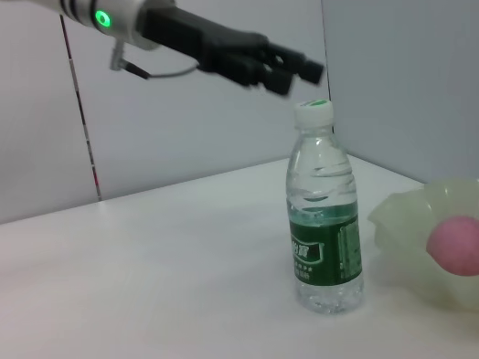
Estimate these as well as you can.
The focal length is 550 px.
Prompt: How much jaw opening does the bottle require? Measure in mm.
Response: Approx. 58 millimeters.

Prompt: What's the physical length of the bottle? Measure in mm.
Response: Approx. 181 millimeters.

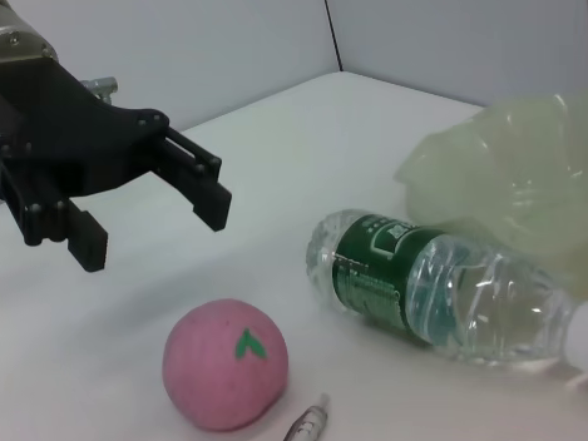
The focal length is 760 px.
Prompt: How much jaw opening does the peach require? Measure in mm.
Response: Approx. 68 millimeters.

